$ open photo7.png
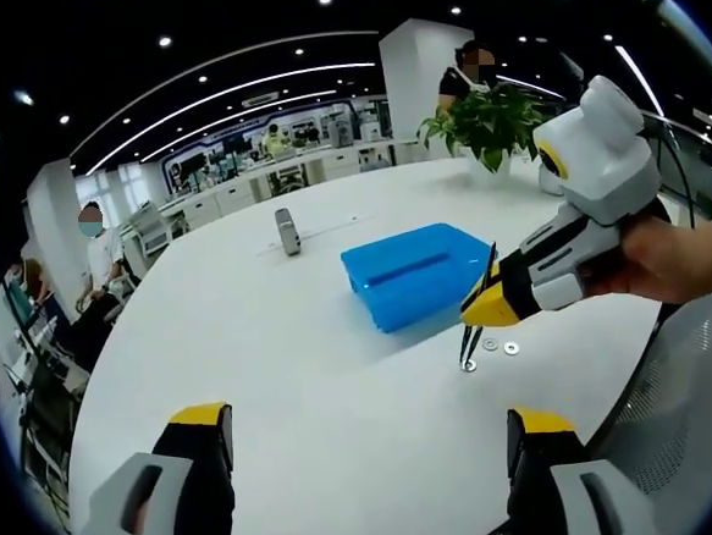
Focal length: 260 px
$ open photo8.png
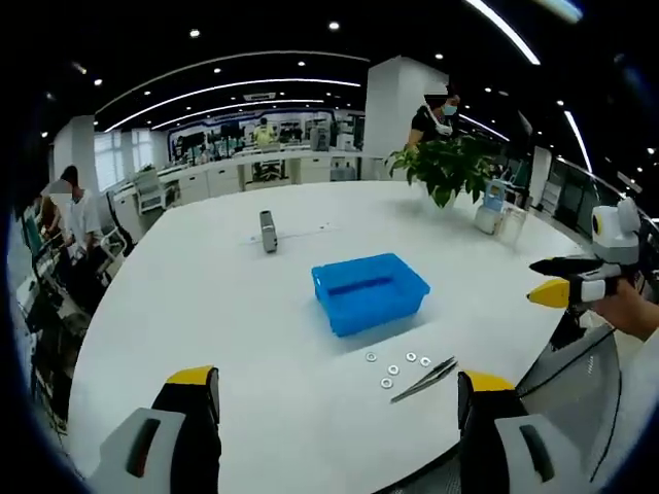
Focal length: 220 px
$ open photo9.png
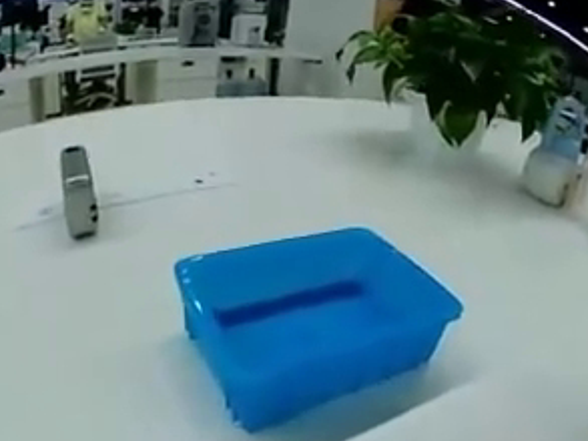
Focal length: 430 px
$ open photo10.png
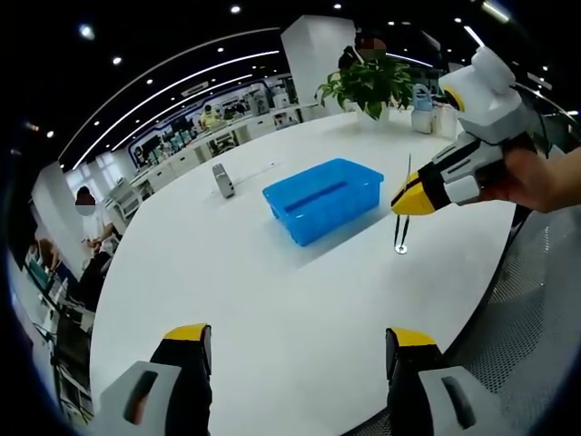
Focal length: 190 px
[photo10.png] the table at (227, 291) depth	24 cm.
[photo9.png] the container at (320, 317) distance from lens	32 cm.
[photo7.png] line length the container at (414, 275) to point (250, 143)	517 cm.
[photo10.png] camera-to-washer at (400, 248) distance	23 cm.
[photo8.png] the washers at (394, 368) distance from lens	27 cm.
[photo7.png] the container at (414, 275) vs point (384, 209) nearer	The container at (414, 275).
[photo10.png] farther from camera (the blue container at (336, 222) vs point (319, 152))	Point (319, 152).
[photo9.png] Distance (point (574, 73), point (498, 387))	545 cm.
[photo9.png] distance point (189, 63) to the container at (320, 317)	247 cm.
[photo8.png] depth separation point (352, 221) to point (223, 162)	150 cm.
